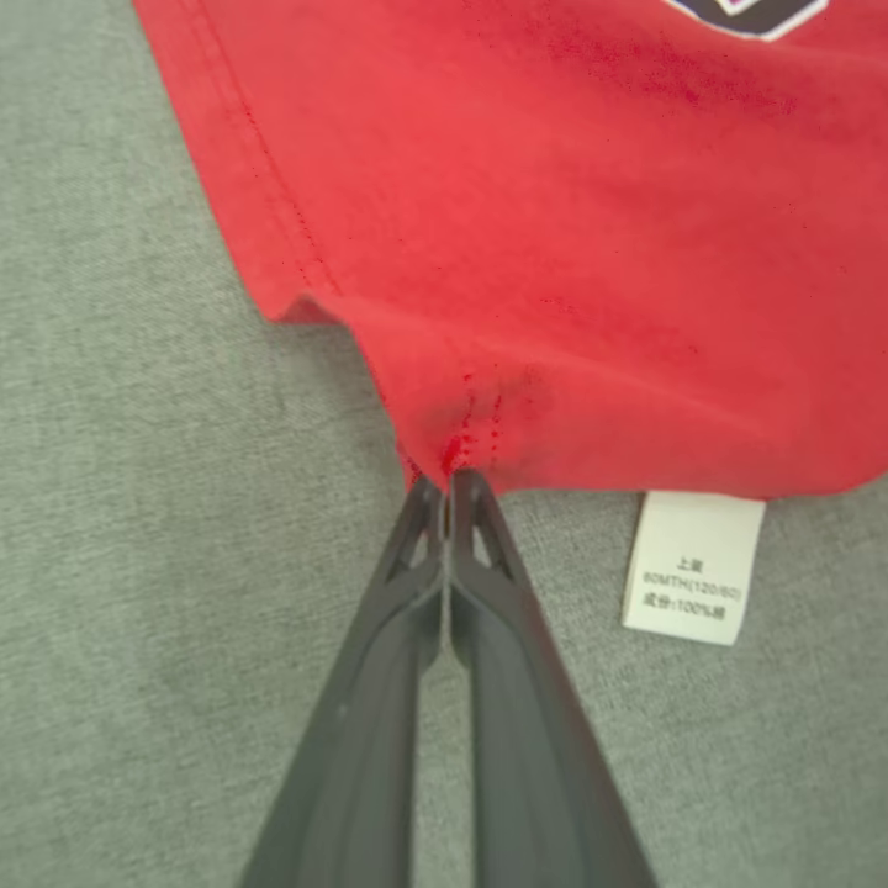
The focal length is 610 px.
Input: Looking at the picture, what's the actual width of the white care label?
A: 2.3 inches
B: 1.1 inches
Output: B: 1.1 inches
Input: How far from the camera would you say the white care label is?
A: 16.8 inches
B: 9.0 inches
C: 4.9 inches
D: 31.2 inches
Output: C: 4.9 inches
